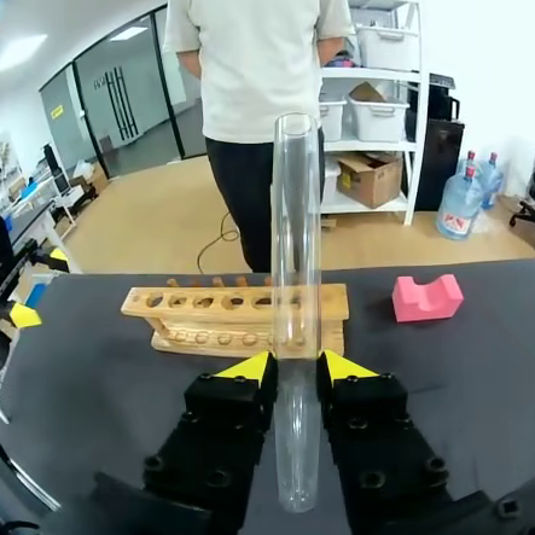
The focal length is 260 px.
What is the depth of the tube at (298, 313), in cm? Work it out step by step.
Physical size ≈ 1.9 cm
Endpoints: (274, 313), (319, 313)
Size in the image = 319 - 274 = 45 px
Distance = focal length · physical size / size in the image = 260 · 1.9 / 45 = 11.0 cm
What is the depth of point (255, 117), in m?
0.565
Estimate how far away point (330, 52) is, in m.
0.549
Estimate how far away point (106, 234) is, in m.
1.921
